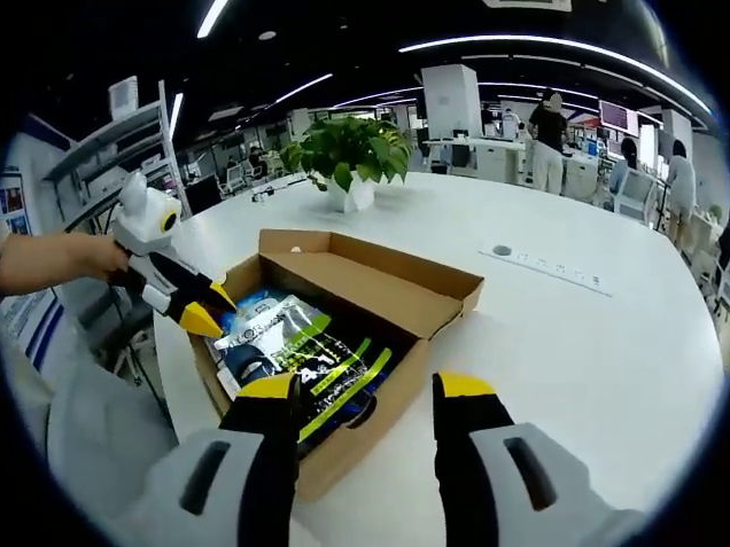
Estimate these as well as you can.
The spot at <452, 122> or the spot at <382, 477>, farther from camera?
Answer: the spot at <452, 122>
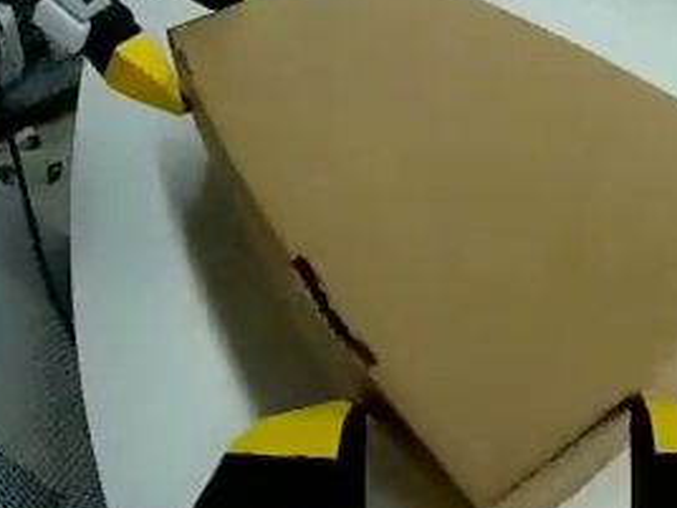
The spot at <645, 41> or the spot at <521, 307>, farther from camera?
Answer: the spot at <645, 41>
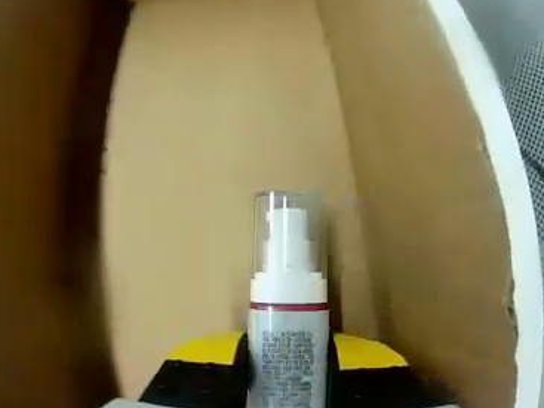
The spot at <291, 352> or the spot at <537, 327>, farther from camera?
Answer: the spot at <537, 327>
